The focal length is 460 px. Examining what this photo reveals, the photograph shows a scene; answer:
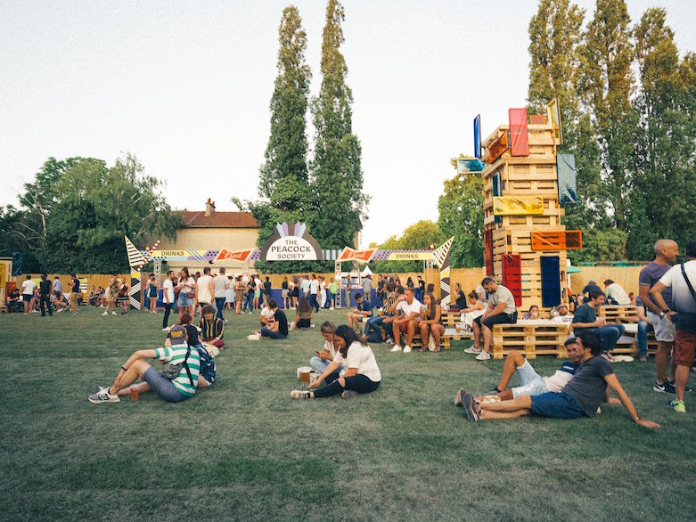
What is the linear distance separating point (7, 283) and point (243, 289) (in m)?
12.3

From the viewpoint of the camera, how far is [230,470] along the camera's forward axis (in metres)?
3.73

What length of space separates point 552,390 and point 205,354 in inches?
185

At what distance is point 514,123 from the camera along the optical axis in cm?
1206

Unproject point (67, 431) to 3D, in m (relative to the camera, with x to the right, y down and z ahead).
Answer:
(-2.95, 1.79, 4.75)

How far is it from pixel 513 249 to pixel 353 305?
53.5 feet

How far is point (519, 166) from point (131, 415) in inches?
429

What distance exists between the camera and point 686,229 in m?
30.5

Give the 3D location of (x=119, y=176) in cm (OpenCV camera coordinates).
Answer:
(-2123, -783, 4240)

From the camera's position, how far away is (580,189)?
30.6 m

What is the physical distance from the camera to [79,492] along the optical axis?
3.37 meters

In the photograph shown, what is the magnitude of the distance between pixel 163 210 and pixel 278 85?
1684 centimetres

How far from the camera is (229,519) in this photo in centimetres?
295

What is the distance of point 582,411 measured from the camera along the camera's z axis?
5.05 m

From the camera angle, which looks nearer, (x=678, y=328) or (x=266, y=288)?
(x=678, y=328)

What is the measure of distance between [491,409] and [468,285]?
25965 millimetres

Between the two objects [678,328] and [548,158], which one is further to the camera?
[548,158]

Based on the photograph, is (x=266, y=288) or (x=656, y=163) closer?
(x=266, y=288)

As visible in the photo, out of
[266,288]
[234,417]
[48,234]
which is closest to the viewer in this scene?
[234,417]

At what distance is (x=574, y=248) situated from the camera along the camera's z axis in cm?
1167

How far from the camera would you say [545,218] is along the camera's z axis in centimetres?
1221

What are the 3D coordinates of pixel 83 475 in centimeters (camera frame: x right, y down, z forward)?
(-214, 173, 366)

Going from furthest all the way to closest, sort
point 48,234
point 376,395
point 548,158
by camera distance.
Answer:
point 48,234
point 548,158
point 376,395
